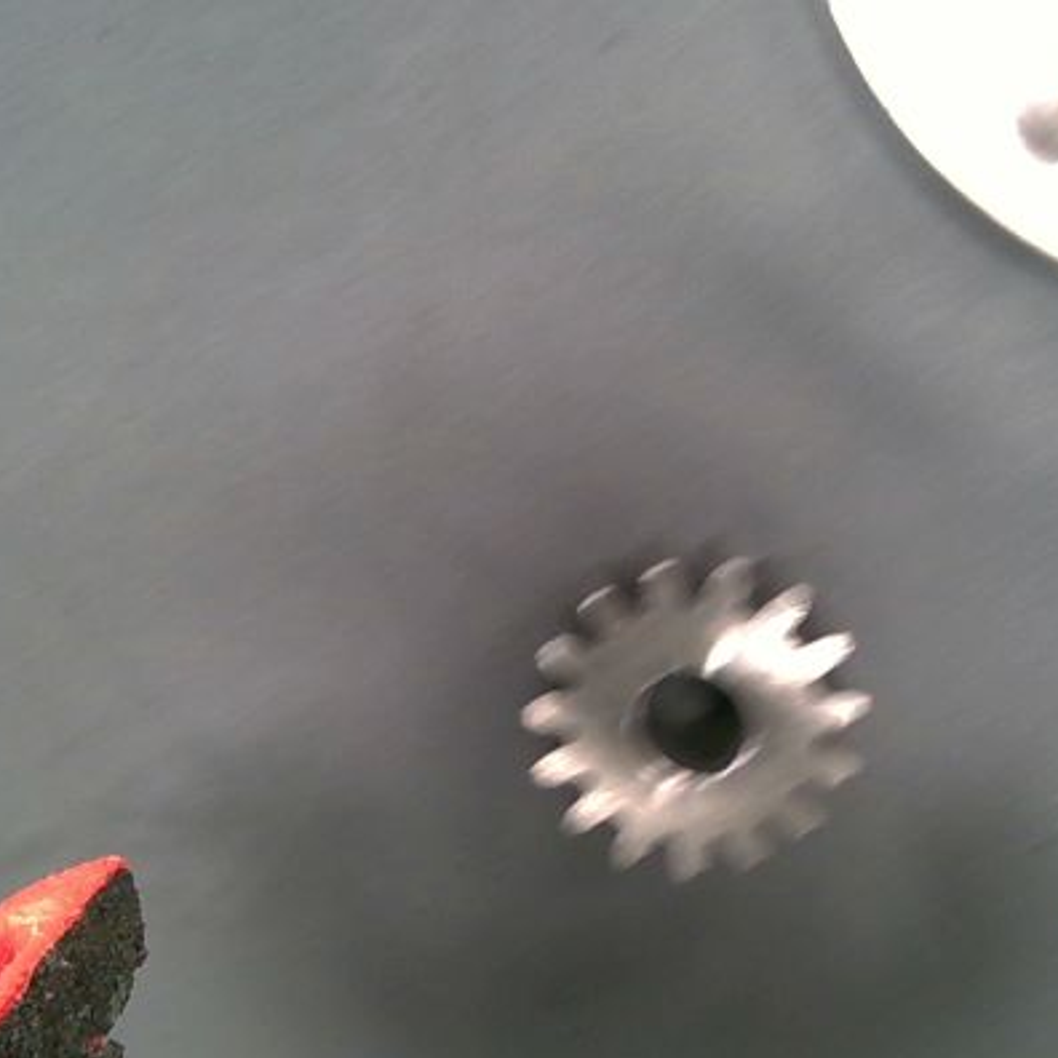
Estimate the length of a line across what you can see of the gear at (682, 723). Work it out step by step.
Physical span ~ 3.8 cm
Opposite edges: (576, 786), (836, 633)
Span in pixels = sqrt((836 - 576)**2 + (786 - 633)**2) = 302 px
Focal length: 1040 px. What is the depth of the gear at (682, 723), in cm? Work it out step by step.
Depth = focal length * physical span / span in pixels = 1040 * 3.8 / 302 = 13.1 cm
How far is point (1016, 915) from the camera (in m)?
0.155
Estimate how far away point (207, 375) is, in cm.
15.1
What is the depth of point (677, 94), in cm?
13.8
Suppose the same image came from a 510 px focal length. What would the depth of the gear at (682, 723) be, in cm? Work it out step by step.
Depth = focal length * physical span / span in pixels = 510 * 3.8 / 302 = 6.4 cm
